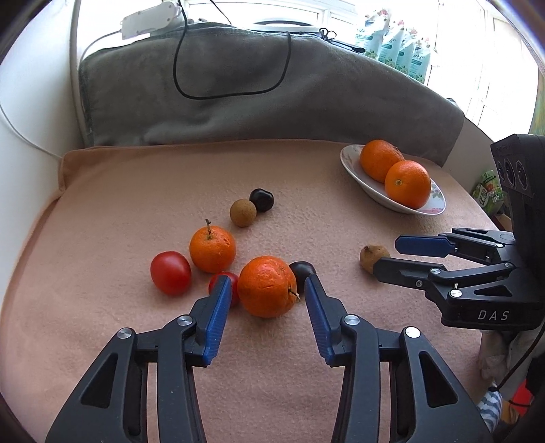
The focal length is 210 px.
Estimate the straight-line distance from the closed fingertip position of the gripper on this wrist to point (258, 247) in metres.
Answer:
0.06

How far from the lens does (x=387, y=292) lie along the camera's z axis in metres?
0.15

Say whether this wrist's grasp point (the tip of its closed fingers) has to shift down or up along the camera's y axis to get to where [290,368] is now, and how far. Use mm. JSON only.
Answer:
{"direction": "down", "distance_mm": 54}

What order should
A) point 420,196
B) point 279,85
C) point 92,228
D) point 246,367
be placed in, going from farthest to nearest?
point 279,85 > point 420,196 > point 92,228 > point 246,367

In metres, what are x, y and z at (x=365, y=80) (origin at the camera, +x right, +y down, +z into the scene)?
(0.158, -0.240, 0.256)

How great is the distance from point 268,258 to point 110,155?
0.30 metres

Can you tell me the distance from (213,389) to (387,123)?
0.46 metres

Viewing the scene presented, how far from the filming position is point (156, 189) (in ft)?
0.73

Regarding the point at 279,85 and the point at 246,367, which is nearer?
the point at 246,367

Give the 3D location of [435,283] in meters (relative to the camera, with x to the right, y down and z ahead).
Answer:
(0.098, 0.033, 0.091)

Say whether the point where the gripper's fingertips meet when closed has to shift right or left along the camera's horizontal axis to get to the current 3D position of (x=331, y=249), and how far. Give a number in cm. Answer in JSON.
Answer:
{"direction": "right", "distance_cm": 5.8}

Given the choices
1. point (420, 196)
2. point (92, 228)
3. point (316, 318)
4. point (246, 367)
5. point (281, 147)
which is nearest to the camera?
point (316, 318)

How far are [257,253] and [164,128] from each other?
0.829 ft

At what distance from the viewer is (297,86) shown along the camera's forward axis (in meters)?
0.25

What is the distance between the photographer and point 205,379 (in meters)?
0.10

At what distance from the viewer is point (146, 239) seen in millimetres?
173

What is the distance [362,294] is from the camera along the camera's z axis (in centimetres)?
15.3

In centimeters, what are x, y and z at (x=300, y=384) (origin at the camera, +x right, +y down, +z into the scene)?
(1.9, 9.7, 10.1)

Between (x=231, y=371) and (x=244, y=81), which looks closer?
(x=231, y=371)

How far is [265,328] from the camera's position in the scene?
0.424ft

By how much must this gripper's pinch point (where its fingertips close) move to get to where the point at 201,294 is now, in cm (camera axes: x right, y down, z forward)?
(-4.9, 1.5, 1.3)

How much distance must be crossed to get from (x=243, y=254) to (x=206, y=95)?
230 millimetres

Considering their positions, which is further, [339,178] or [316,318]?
[339,178]

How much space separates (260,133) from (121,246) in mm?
247

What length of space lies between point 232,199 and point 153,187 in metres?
0.10

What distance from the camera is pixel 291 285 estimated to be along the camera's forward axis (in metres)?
0.13

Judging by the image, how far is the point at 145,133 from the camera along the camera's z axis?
0.27 meters
